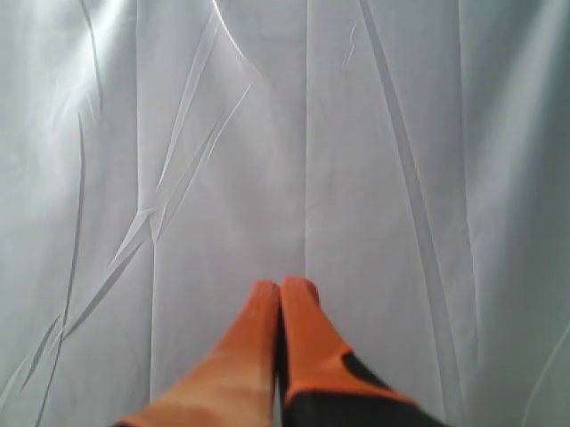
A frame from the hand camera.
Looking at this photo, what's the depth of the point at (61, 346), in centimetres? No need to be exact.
71 cm

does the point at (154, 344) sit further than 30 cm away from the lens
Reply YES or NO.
YES

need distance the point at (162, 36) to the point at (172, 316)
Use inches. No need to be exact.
18 in

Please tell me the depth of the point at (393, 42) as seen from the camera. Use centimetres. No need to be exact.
74 cm

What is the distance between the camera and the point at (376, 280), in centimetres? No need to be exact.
71 cm

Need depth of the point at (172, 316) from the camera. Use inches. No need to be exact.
28 in

